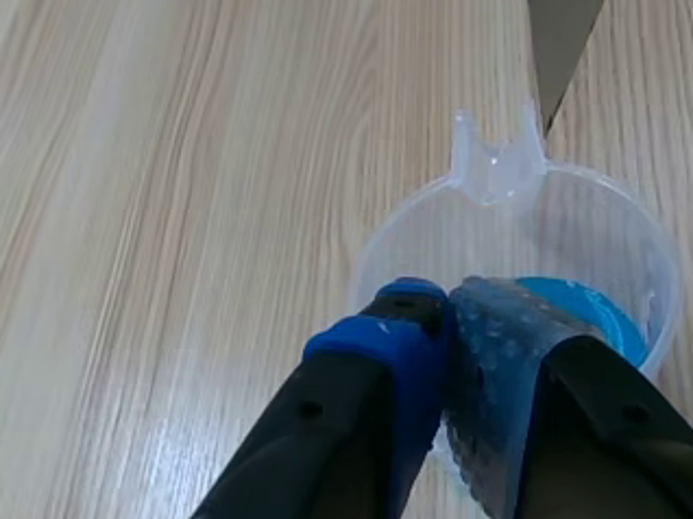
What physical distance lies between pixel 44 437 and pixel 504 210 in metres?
0.223

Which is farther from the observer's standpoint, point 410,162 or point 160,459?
point 410,162

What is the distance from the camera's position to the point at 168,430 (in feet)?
1.152

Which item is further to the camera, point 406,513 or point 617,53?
point 617,53

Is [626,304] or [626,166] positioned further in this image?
[626,166]

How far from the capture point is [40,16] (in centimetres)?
57.4

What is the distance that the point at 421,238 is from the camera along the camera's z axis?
10.85 inches

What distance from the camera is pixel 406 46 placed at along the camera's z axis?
45.2cm

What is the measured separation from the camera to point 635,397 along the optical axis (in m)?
0.089

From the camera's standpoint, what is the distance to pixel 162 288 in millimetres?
399

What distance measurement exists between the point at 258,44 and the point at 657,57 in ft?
0.701

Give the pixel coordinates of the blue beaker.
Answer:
[619,238]

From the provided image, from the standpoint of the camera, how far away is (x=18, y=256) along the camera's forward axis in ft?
1.446

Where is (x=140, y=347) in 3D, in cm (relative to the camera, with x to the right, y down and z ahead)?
(-9.1, 4.0, 38.2)

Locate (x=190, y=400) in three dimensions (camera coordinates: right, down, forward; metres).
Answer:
(-0.065, 0.059, 0.358)

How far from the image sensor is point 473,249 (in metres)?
0.285

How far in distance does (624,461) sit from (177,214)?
0.367m

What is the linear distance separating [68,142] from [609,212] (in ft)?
1.086
